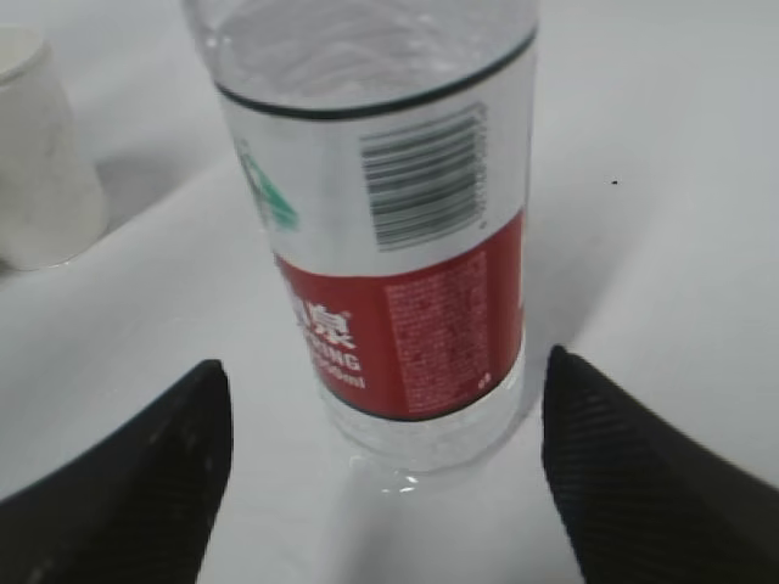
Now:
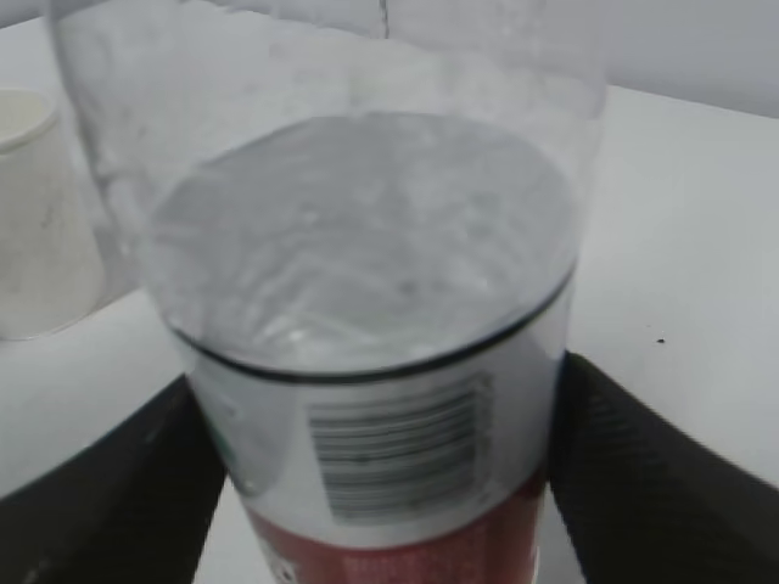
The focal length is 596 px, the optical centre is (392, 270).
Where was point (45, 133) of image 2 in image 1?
[38, 65]
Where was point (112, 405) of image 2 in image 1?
[137, 309]
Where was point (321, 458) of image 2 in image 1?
[370, 186]
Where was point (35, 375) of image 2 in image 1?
[58, 296]
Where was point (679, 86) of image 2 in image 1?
out of view
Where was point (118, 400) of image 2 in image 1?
[142, 304]
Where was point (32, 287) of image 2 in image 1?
[42, 216]
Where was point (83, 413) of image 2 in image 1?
[111, 318]
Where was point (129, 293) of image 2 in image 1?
[130, 219]
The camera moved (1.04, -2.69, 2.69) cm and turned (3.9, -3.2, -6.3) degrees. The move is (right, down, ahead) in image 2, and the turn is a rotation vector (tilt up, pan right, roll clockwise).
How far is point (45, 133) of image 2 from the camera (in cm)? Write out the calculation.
Match in image 1: (38, 65)
Lens distortion: small
Corrected for the turn = (38, 65) rotated by (-3.9, 3.2, 6.3) degrees = (110, 81)
Parallax in x = 110 - 45 = 65 px
Pixels from centre = 110 - 392 = -282 px
Depth = (focal length * move right - pixels from centre * move ahead) / parallax = (596 * 1.04 - (-282) * 2.69) / 65 = (619.84 - (-758.58)) / 65 = 1378.42 / 65 = 21.2 cm
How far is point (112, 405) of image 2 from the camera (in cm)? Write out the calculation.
Match in image 1: (137, 309)
Lens distortion: small
Corrected for the turn = (137, 309) rotated by (-3.9, 3.2, 6.3) degrees = (169, 323)
Parallax in y = 323 - 405 = -82 px
Pixels from centre = 323 - 270 = 53 px
Depth = (focal length * move down - pixels from centre * move ahead) / parallax = (596 * (-2.69) - 53 * 2.69) / (-82) = (-1603.24 - 142.57) / (-82) = -1745.81 / (-82) = 21.3 cm
